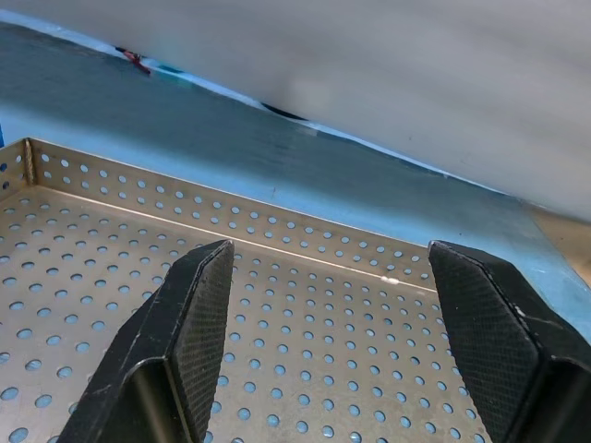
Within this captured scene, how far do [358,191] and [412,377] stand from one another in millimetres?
237

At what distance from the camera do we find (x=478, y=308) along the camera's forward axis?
7.6cm

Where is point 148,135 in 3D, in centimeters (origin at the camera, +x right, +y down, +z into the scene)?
(-14.6, -9.1, 38.7)

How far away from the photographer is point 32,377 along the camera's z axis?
164 millimetres

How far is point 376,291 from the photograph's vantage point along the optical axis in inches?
11.17

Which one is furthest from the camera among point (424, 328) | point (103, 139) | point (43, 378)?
point (103, 139)

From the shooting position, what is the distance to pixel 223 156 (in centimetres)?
39.9

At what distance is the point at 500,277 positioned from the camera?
74mm

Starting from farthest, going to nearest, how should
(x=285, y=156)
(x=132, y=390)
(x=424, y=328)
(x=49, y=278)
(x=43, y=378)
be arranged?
(x=285, y=156)
(x=424, y=328)
(x=49, y=278)
(x=43, y=378)
(x=132, y=390)

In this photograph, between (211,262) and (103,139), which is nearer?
(211,262)

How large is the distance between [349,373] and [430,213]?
0.896 ft

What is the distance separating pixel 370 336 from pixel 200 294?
7.58 inches

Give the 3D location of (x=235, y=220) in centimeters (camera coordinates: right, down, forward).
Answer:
(-4.0, 0.0, 28.8)

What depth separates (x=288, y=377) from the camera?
199 millimetres

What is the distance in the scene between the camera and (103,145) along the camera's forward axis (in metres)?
0.35

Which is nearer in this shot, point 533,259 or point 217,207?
point 217,207

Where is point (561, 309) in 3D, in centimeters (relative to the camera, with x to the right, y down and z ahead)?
(25.7, 8.3, 33.2)

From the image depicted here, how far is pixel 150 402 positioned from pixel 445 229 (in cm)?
39.8

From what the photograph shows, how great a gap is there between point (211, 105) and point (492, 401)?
1.682ft

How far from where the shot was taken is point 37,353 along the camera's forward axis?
17.2 cm

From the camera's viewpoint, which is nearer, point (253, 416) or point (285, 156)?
point (253, 416)

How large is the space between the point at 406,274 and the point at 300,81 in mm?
349

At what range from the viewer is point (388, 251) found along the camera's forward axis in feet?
0.98
